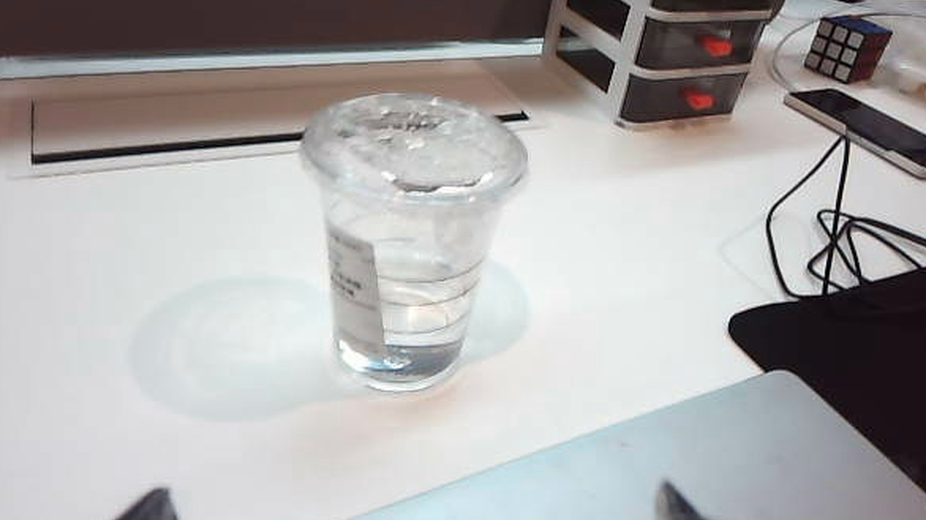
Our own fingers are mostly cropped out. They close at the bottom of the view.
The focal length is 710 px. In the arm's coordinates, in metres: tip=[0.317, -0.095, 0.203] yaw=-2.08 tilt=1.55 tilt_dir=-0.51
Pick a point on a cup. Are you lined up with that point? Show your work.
Cup: at (414, 169)
Where the gripper would land, going straight down: below the image
Offset right in the image: about -0.016 m
Offset up in the image: about 0.195 m
Image right, in the arm's axes = (cos(yaw), sin(yaw)) = (cos(-2.08), sin(-2.08)) = (-0.487, -0.873)
Image up, in the arm's axes = (-sin(yaw), cos(yaw)) = (0.873, -0.487)
Move = offset right * image right + offset up * image up = -0.016 * (-0.487, -0.873) + 0.195 * (0.873, -0.487) = (0.178, -0.081) m
New position = tip + move = (0.317, -0.095) + (0.178, -0.081) = (0.495, -0.176) m
Length of the move = sqrt(0.178^2 + (-0.081)^2) = 0.196 m
Lined up (within 0.02 m)? 0.196 >= 0.02, so no
